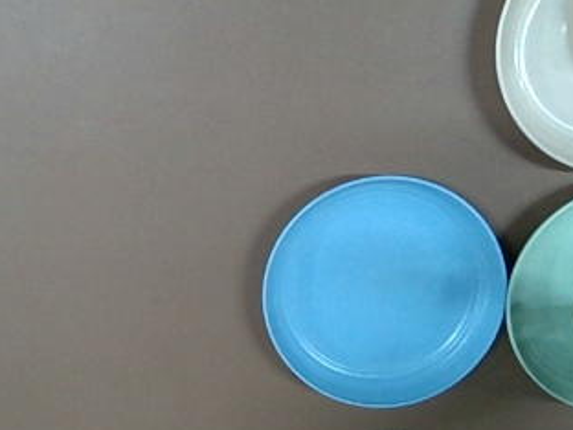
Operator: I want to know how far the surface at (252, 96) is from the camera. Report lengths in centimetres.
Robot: about 57.3 centimetres
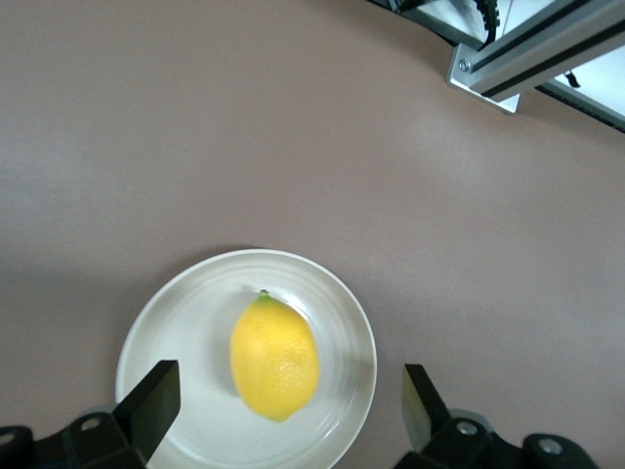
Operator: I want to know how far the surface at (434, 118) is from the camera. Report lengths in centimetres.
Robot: about 35.9 centimetres
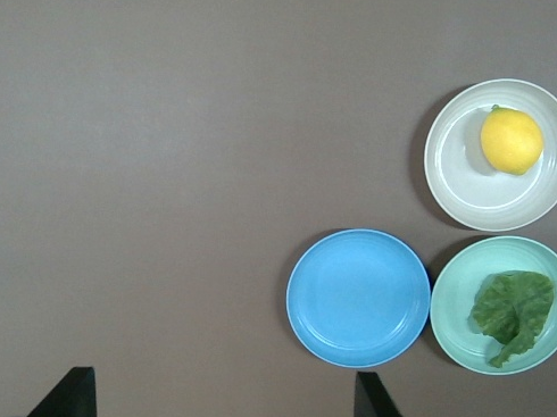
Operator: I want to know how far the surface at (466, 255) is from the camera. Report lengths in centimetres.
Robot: about 61.5 centimetres
